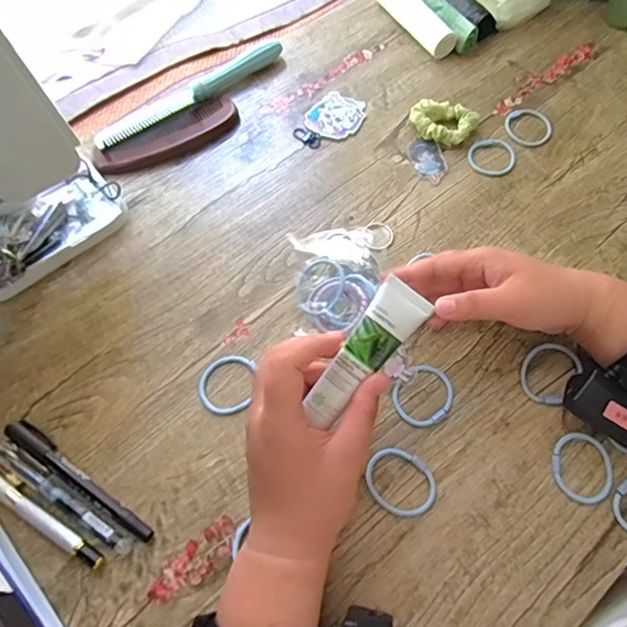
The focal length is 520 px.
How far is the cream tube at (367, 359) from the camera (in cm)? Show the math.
Opposite edges: (414, 290), (308, 422)
Real size across the line of sight ≈ 11.2 cm
Size in the image = √((414 − 308)² + (422 − 290)²) = 169 px
Distance from the camera = focal length × real size / size in the image = 520 × 11.2 / 169 = 34.5 cm
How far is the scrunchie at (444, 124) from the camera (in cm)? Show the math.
Opposite edges: (408, 121), (480, 121)
Real size across the line of sight ≈ 7.6 cm
Size in the image = 480 − 408 = 72 px
Distance from the camera = focal length × real size / size in the image = 520 × 7.6 / 72 = 54.9 cm
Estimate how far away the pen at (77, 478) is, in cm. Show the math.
Opposite edges: (10, 423), (149, 542)
Real size across the line of sight ≈ 13.2 cm
Size in the image = √((149 − 10)² + (542 − 423)²) = 183 px
Distance from the camera = focal length × real size / size in the image = 520 × 13.2 / 183 = 37.5 cm
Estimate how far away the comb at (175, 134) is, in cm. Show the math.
Opposite edges: (101, 173), (236, 107)
Real size across the line of sight ≈ 15.4 cm
Size in the image = √((236 − 101)² + (173 − 107)²) = 150 px
Distance from the camera = focal length × real size / size in the image = 520 × 15.4 / 150 = 53.4 cm
